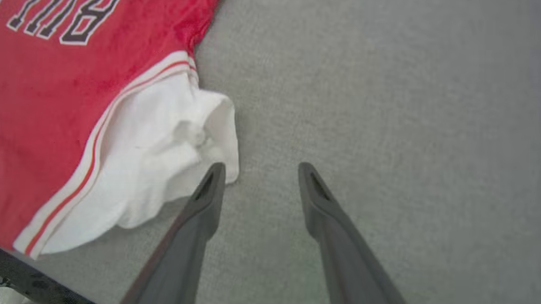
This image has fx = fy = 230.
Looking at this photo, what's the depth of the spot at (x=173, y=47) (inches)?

6.1 in

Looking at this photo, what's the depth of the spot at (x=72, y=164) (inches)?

5.5 in

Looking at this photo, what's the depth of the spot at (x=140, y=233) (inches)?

5.5 in

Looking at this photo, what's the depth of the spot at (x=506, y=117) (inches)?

6.9 in

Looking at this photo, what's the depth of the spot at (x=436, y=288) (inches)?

5.5 in

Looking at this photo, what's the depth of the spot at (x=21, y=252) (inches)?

5.2 in

